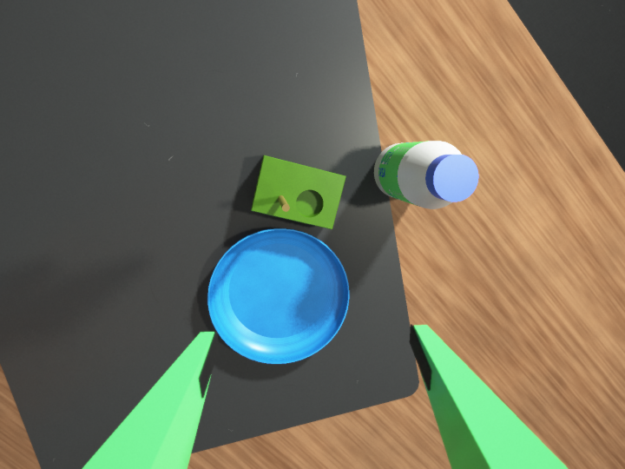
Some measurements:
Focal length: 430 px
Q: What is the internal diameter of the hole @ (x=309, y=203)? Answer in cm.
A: Approx. 2.2 cm
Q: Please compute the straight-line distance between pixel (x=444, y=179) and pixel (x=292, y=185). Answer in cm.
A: Approx. 11.8 cm
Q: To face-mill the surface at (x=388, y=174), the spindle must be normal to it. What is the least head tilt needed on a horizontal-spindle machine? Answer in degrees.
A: Approx. 0°
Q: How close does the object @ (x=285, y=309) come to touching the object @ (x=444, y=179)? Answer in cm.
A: Approx. 6.7 cm
